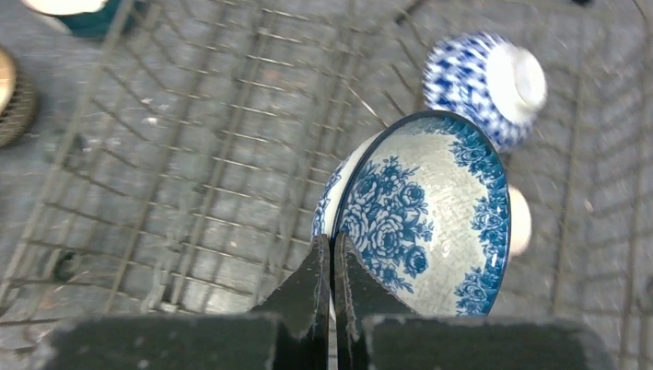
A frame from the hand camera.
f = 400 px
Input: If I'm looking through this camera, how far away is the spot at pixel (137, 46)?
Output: 0.44m.
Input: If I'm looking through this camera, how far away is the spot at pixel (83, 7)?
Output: 0.39m.
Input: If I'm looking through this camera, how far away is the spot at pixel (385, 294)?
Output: 0.09m.
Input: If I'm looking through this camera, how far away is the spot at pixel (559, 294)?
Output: 0.34m.
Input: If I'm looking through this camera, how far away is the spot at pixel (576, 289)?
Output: 0.34m.
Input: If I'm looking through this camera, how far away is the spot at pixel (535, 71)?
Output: 0.31m.
